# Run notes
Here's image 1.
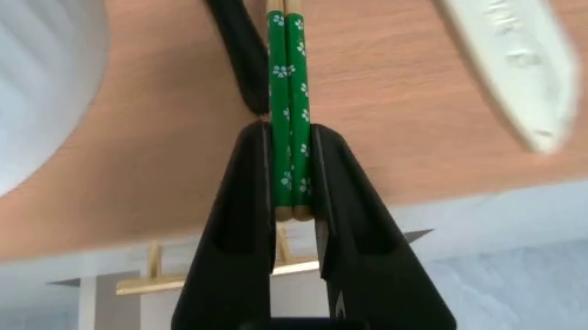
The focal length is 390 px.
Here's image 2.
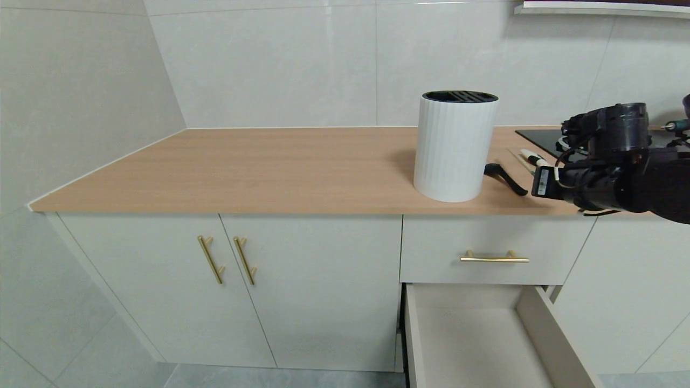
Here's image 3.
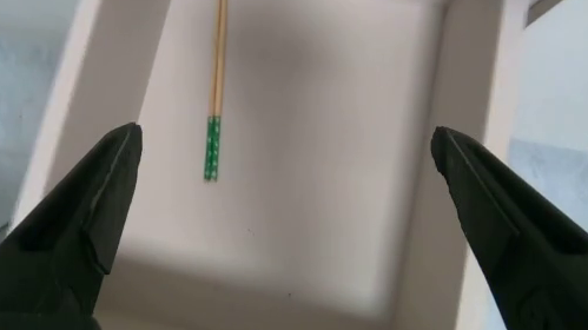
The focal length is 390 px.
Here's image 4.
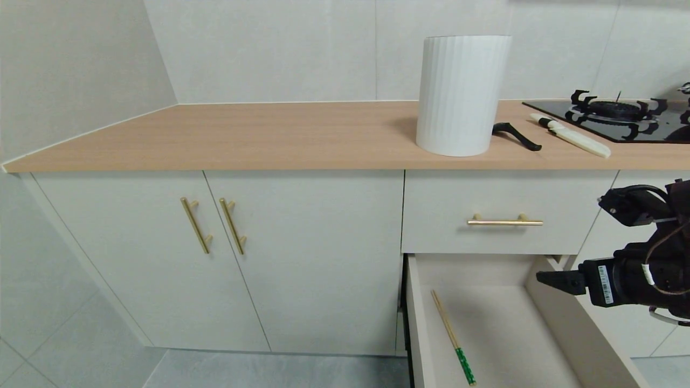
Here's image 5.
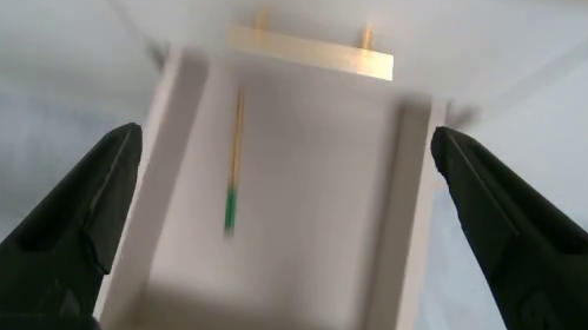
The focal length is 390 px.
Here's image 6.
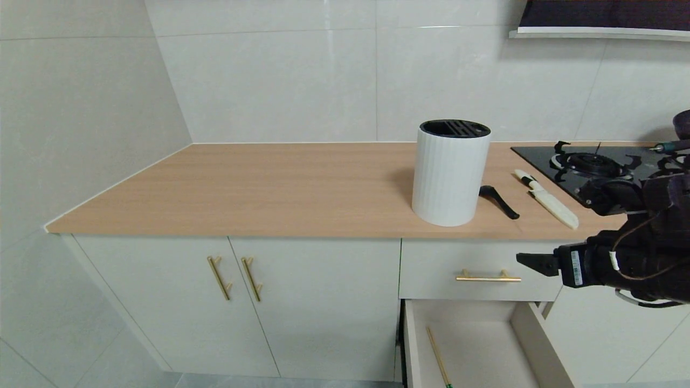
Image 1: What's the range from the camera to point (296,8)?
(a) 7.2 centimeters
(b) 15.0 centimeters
b
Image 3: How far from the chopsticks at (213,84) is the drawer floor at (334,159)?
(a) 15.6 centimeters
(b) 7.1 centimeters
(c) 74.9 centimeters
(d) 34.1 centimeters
a
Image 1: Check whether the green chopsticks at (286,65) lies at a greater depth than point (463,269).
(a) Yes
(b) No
b
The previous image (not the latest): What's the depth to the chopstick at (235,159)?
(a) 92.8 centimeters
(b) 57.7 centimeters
b
